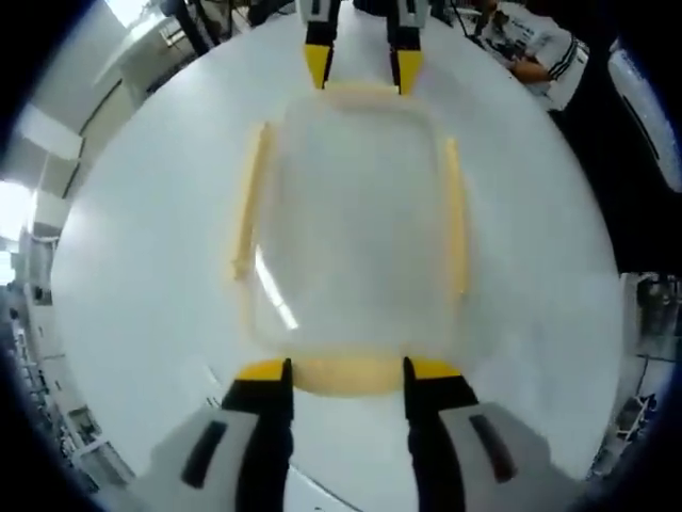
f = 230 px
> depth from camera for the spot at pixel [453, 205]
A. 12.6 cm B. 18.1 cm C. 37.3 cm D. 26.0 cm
B
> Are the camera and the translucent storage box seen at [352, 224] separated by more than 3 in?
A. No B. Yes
B
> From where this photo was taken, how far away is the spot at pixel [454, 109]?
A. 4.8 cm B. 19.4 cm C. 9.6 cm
B
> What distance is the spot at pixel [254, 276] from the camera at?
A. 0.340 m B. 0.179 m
B
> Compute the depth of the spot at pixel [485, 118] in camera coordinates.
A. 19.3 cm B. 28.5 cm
A
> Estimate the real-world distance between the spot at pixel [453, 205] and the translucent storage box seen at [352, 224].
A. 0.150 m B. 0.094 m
B
